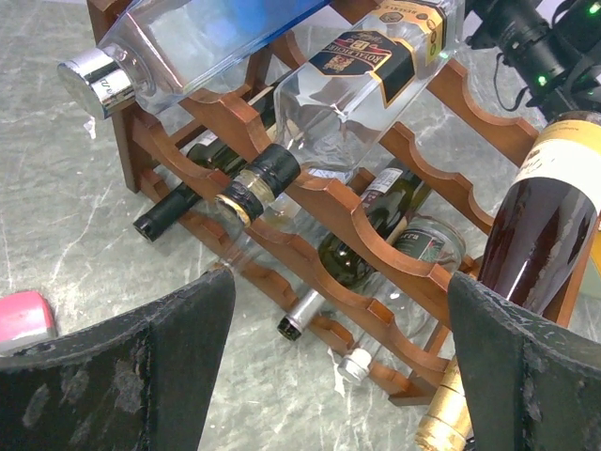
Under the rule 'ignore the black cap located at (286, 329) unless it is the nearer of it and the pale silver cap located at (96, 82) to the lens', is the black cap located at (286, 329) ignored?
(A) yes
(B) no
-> (A) yes
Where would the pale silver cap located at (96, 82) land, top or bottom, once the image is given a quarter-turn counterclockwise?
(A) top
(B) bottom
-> (B) bottom
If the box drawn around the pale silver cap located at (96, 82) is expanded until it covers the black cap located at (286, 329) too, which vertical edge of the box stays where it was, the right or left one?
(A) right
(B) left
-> (B) left
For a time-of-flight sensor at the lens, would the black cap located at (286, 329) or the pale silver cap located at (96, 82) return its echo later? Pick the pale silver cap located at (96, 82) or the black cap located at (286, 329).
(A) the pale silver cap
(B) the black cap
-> (B) the black cap
